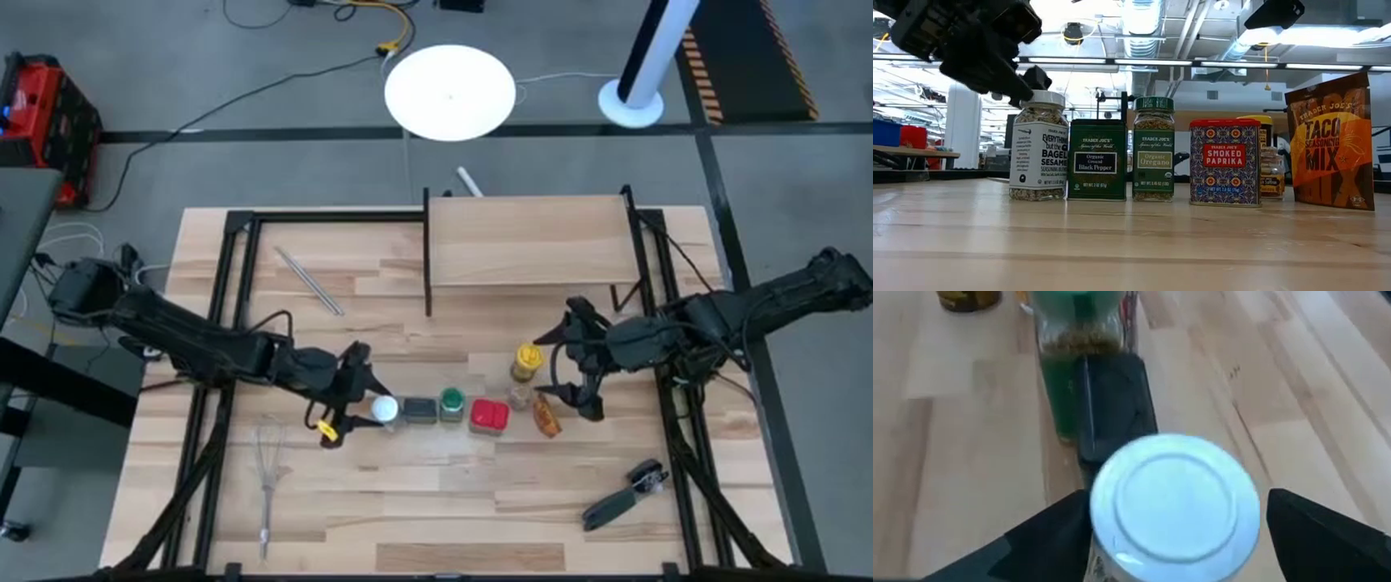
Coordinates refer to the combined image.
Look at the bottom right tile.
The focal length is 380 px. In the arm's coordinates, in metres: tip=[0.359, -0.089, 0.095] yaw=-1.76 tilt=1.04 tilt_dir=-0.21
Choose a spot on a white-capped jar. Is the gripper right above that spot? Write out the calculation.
White-capped jar: pixel (1175, 510)
Where the gripper would land: (1185, 509)
Error right in the image ≈ -0.004 m
Error up in the image ≈ -0.007 m
Image right, in the arm's axes = (cos(yaw), sin(yaw)) = (cos(-1.76), sin(-1.76)) = (-0.188, -0.982)
Image up, in the arm's axes = (-sin(yaw), cos(yaw)) = (0.982, -0.188)
Move = error right · image right + error up · image up = -0.004 · (-0.188, -0.982) + (-0.007) · (0.982, -0.188) = (-0.006, 0.005) m
Goal = tip + move = (0.359, -0.089) + (-0.006, 0.005) = (0.353, -0.084) m
Length of the move = √((-0.006)² + 0.005²) = 0.008 m
Lined up (within 0.02 m)? 0.008 < 0.02, so yes
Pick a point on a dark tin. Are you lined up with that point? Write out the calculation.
Dark tin: pixel (1114, 406)
Where the gripper would land: (1185, 509)
Error right in the image ≈ -0.024 m
Error up in the image ≈ 0.050 m
Image right, in the arm's axes = (cos(yaw), sin(yaw)) = (cos(-1.76), sin(-1.76)) = (-0.188, -0.982)
Image up, in the arm's axes = (-sin(yaw), cos(yaw)) = (0.982, -0.188)
Move = error right · image right + error up · image up = -0.024 · (-0.188, -0.982) + 0.050 · (0.982, -0.188) = (0.054, 0.014) m
Goal = tip + move = (0.359, -0.089) + (0.054, 0.014) = (0.413, -0.075) m
Length of the move = √(0.054² + 0.014²) = 0.056 m
Lined up (within 0.02 m)? 0.056 ≥ 0.02, so no
